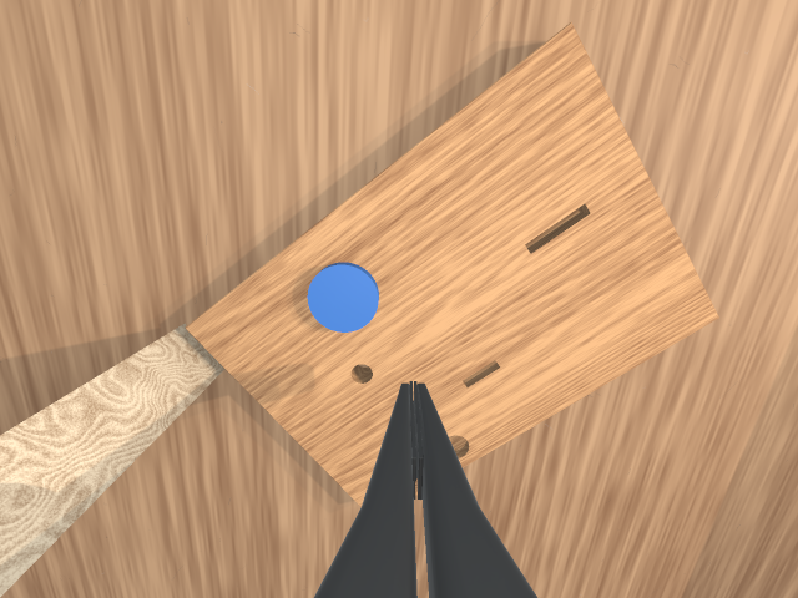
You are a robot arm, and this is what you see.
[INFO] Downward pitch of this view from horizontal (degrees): 73
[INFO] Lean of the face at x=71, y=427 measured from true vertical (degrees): 0
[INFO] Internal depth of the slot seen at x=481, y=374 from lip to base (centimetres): 0.5
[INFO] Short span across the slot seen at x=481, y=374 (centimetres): 0.5
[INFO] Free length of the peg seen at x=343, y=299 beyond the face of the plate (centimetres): 0.6
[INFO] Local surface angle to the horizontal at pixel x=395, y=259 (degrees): 0
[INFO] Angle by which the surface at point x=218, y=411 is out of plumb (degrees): 90
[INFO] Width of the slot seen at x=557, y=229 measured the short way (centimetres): 0.5
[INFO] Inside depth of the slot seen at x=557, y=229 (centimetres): 0.9
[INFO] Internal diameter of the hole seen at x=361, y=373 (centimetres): 1.1
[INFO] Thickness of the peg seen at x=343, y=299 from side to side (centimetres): 3.2
